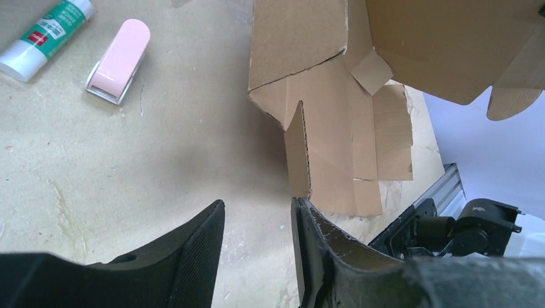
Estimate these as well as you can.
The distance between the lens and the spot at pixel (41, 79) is 20.9 cm.
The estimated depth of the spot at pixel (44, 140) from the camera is 20.4 cm.
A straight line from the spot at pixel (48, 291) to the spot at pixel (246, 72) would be 32.2 cm long.
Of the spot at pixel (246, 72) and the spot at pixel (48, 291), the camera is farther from the spot at pixel (246, 72).
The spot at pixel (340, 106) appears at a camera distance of 42.7 cm.
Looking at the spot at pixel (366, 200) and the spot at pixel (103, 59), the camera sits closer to the spot at pixel (103, 59).
